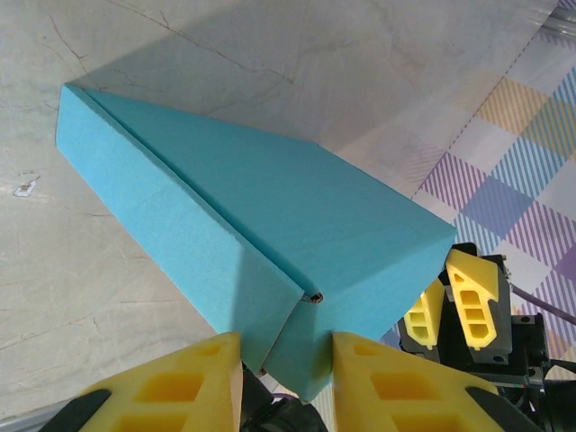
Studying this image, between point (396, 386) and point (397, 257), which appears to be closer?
point (396, 386)

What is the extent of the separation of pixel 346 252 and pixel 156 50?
12.2 centimetres

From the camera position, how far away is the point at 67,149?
0.472 ft

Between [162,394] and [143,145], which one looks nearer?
[162,394]

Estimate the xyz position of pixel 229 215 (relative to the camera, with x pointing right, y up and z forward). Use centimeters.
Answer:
(-1.6, 0.0, 10.3)

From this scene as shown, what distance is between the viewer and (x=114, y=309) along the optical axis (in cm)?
23.7

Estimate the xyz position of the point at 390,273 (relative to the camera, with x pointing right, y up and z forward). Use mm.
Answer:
(37, -19, 122)

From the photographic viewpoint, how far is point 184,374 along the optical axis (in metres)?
0.070

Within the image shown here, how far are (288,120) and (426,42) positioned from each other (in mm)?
182

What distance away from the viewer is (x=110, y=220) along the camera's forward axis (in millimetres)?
192

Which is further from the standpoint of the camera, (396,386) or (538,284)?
(538,284)

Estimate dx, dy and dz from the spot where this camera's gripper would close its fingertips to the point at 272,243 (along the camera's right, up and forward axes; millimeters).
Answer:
(-4, 28, 4)

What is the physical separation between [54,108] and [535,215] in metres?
0.732

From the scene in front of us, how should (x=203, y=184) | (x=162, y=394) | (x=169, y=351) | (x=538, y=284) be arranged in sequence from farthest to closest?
(x=538, y=284)
(x=169, y=351)
(x=203, y=184)
(x=162, y=394)

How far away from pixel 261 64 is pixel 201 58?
42 millimetres

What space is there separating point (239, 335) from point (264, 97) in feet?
0.544

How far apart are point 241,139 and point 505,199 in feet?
2.099

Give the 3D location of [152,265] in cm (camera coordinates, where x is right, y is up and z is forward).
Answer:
(-8.9, -3.3, 24.0)

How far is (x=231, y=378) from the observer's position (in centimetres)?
7.3

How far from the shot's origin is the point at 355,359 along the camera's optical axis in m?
0.073

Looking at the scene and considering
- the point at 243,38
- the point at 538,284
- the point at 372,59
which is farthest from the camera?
the point at 538,284

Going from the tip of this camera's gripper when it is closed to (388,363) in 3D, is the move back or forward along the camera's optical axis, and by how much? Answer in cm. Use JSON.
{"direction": "back", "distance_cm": 2.1}

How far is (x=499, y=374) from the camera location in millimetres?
233

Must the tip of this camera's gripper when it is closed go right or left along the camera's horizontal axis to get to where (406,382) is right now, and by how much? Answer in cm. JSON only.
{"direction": "right", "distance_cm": 2.4}

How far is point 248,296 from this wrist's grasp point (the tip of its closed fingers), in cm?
1.7

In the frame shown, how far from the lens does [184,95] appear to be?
0.179m

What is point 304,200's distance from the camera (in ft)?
0.463
